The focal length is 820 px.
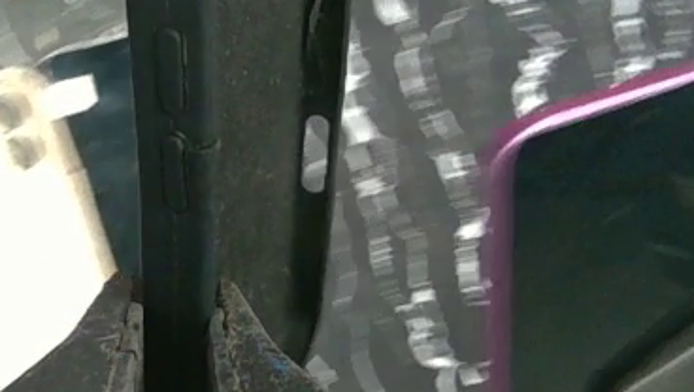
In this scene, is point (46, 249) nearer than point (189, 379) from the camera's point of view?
No

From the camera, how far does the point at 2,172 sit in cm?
31.2

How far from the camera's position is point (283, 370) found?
98 millimetres

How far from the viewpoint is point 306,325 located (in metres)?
0.199

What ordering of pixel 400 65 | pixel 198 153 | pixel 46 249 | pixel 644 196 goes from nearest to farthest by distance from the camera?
1. pixel 198 153
2. pixel 644 196
3. pixel 46 249
4. pixel 400 65

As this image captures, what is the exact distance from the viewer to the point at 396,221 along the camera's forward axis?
0.459 metres

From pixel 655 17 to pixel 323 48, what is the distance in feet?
1.844

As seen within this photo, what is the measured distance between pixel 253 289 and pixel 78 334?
0.191 feet

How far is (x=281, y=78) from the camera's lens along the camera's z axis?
148mm

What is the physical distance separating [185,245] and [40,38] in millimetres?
253

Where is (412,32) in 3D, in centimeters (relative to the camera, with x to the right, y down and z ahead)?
(3.5, -9.4, 48.5)

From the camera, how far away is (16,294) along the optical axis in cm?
31.0

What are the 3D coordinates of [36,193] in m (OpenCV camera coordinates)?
(-0.128, -0.001, 0.320)

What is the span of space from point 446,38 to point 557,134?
0.309 m

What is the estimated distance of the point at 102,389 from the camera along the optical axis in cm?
8.9

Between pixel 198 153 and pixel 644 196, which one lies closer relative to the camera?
pixel 198 153

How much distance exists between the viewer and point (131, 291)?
0.419ft

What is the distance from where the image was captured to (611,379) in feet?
0.848

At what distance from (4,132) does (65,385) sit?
25.5cm

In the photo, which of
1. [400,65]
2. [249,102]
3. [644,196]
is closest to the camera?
[249,102]

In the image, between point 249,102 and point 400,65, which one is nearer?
point 249,102

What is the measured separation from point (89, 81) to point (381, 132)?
17.6cm

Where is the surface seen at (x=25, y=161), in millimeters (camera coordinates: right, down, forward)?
(-132, -14, 318)
